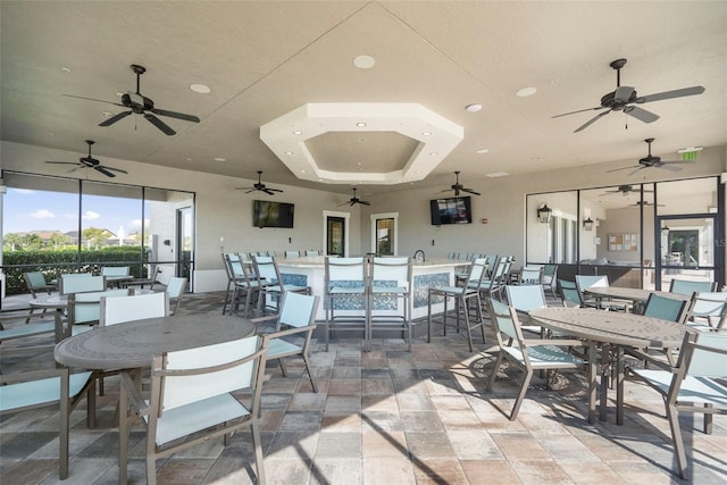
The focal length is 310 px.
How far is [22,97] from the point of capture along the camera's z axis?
12.6 feet

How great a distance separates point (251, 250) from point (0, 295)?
4.71 metres

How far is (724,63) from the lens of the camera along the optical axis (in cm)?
309

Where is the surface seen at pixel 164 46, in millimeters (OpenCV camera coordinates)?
(-1805, -1779, 2836)

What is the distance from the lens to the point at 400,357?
345 centimetres

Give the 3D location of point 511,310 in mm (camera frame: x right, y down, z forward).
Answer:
(1070, 492, 2262)

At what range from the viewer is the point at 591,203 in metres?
8.93

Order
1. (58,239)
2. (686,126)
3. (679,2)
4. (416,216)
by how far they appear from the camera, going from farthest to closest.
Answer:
(416,216), (58,239), (686,126), (679,2)

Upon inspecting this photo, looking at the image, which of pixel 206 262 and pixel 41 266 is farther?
pixel 206 262

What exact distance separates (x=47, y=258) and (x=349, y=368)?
329 inches

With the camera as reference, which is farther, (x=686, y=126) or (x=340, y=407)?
(x=686, y=126)

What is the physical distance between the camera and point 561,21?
2506 millimetres

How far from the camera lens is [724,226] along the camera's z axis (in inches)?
229

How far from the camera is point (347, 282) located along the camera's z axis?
4.25 meters

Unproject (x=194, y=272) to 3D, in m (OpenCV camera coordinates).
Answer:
(-4.13, 0.72, 7.68)

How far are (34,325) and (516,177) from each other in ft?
30.0

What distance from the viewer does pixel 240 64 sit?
10.2ft

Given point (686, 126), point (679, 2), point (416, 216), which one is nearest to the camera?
point (679, 2)

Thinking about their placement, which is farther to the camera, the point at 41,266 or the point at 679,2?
the point at 41,266

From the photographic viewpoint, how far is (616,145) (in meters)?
5.75

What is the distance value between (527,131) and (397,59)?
2.99 m

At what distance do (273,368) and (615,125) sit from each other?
5.76 meters

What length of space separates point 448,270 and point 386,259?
5.54 ft
